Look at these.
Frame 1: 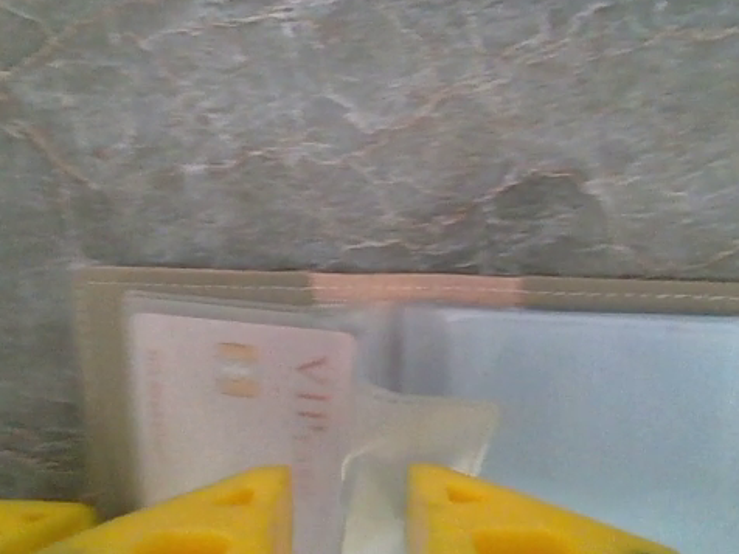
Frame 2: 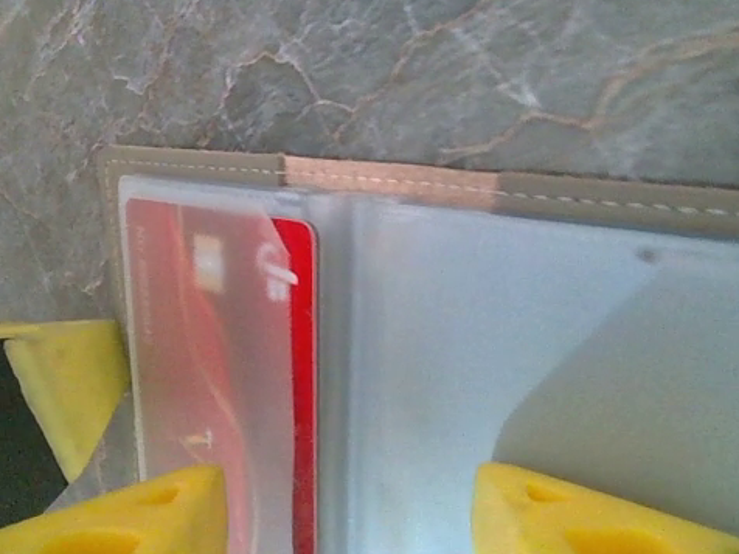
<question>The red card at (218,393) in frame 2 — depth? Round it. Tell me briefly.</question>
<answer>I'd say 13 cm.</answer>
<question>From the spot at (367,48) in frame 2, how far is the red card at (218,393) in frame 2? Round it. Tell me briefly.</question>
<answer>About 8 cm apart.</answer>
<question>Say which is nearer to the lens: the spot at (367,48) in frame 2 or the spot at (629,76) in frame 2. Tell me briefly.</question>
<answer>That would be the spot at (629,76) in frame 2.</answer>
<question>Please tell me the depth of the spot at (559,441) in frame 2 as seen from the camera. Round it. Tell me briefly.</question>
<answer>It's roughly 9 cm from the lens.</answer>
